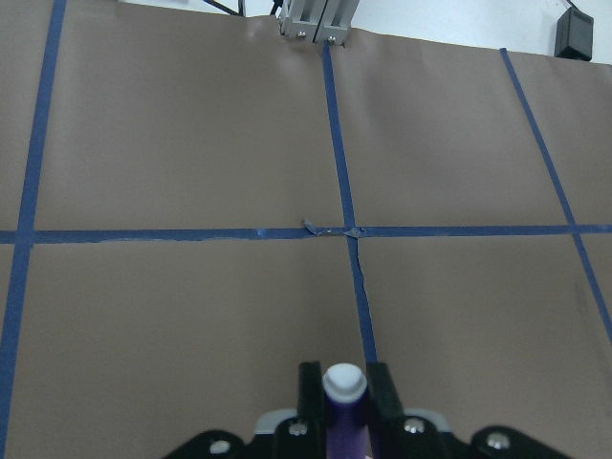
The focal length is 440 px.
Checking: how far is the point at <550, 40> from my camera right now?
~27.8 inches
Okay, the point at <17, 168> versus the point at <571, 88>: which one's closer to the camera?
The point at <17, 168>
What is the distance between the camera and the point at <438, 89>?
~18.9 inches
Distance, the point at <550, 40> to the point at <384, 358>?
~24.9 inches
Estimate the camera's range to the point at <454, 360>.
~14.1 inches
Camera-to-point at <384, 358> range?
~13.5 inches
